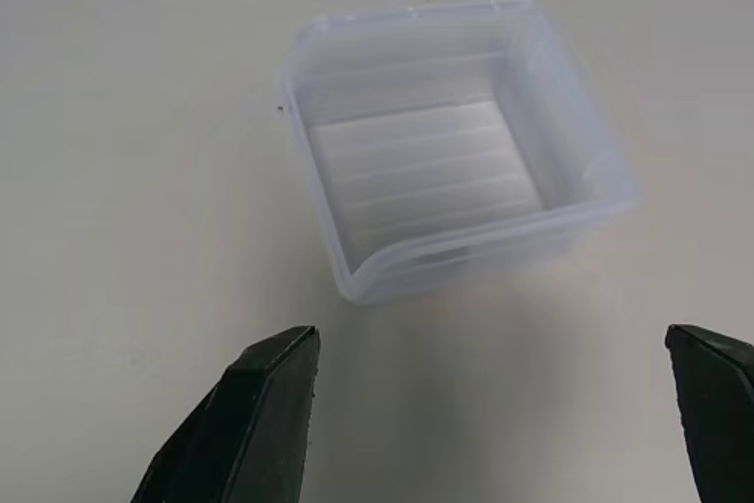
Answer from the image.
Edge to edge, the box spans 113 millimeters.
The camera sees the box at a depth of 201 millimeters.
